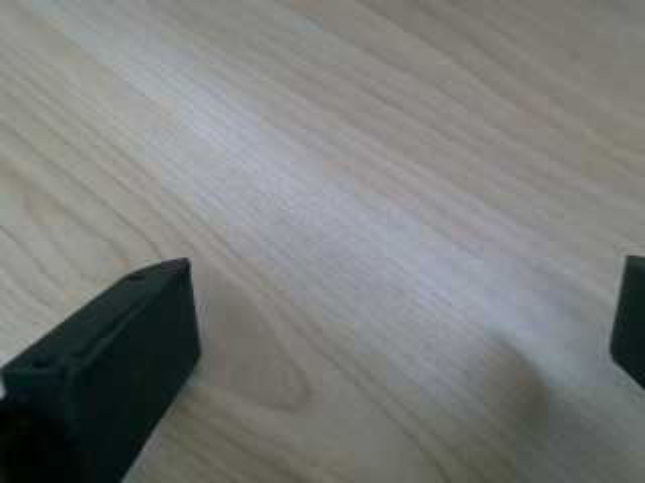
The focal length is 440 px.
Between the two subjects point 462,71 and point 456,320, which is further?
point 462,71

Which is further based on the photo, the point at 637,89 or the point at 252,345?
the point at 637,89

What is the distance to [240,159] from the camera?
0.119 metres

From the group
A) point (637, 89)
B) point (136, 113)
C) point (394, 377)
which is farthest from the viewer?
point (637, 89)

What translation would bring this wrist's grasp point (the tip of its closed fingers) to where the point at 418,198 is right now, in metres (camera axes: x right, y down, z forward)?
(0.007, -0.018, 0.008)

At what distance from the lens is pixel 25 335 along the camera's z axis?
0.097 meters

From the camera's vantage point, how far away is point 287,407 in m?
0.096

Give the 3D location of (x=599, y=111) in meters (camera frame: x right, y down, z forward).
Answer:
(0.094, -0.044, 0.140)

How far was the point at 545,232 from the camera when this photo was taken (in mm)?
119

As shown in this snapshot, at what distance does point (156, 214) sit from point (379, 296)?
58 millimetres

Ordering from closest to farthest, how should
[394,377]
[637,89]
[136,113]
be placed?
[394,377] → [136,113] → [637,89]

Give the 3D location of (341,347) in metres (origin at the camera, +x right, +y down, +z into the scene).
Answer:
(0.005, 0.024, 0.102)

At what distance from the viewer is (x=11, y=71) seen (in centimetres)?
12.4

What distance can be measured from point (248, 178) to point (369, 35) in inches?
2.64

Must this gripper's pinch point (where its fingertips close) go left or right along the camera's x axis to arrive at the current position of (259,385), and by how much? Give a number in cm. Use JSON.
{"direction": "left", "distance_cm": 3.3}

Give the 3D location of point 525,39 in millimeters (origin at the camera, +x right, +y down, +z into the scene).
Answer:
(73, -73, 150)

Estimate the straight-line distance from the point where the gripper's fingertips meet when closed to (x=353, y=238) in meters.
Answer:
0.013

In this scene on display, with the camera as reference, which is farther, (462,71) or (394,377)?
(462,71)

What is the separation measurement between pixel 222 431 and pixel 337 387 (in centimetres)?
2.5

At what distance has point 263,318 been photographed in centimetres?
10.3

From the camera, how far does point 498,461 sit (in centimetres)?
9.4

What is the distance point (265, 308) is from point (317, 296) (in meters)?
0.013

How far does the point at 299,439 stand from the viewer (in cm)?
9.3

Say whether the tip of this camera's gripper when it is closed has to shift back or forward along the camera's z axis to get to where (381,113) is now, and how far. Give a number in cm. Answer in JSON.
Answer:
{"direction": "forward", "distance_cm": 1.9}

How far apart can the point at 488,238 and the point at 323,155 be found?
51 millimetres

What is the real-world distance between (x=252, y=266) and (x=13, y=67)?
3.39 inches

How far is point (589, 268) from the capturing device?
0.115 metres
